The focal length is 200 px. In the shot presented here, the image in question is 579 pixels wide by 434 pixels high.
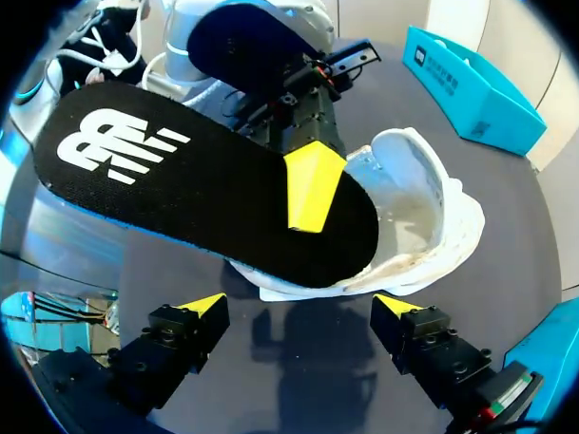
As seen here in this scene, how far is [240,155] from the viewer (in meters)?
0.078

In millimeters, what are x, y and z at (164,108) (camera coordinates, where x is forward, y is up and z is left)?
(56, 41, 47)

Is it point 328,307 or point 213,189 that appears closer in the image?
point 213,189

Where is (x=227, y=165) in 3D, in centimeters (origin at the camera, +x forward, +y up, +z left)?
(7.5, 2.0, 2.4)

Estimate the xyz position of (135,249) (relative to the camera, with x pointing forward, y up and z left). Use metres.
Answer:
(0.265, -0.051, 0.265)

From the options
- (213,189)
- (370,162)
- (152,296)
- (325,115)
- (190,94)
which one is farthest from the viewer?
(190,94)

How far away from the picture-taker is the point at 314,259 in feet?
0.328

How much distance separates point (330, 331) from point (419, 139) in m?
0.197

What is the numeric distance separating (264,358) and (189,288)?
0.130m

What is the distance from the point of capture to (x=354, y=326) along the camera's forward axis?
0.608 ft

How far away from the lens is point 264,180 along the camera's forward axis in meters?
0.086

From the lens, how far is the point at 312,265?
0.099 meters

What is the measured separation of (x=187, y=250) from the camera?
249 millimetres

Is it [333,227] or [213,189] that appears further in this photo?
[333,227]

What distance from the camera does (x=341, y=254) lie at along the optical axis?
0.114m

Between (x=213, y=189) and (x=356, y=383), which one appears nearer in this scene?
(x=213, y=189)

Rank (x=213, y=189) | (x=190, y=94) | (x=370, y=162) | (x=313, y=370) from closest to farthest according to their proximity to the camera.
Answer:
(x=213, y=189) < (x=370, y=162) < (x=313, y=370) < (x=190, y=94)

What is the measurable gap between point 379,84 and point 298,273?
46.1 cm

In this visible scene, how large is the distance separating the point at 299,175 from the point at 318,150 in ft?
0.046

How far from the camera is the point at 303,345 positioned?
0.606 ft

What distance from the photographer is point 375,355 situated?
167 mm

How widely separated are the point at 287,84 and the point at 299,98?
11mm

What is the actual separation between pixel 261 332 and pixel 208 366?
0.091m
